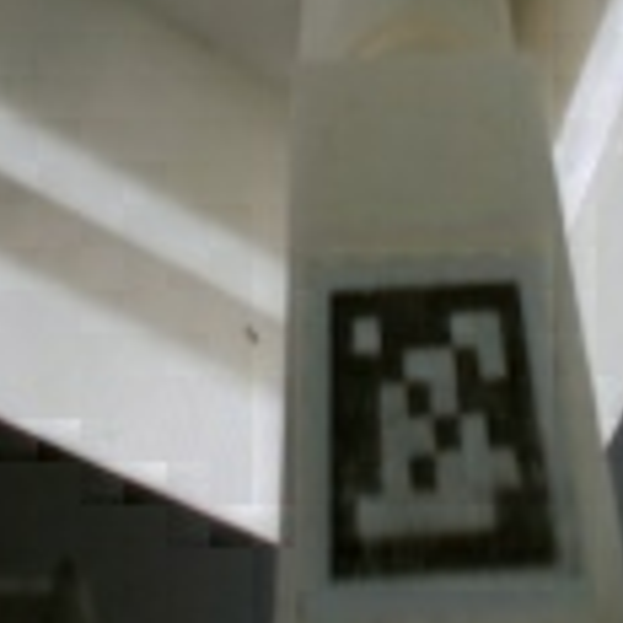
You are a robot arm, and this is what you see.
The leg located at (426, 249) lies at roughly 88mm from the camera.
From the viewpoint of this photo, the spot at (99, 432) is 144mm away.
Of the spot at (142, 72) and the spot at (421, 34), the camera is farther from the spot at (142, 72).
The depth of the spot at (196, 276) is 138mm.
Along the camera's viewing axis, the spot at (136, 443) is 145mm out.
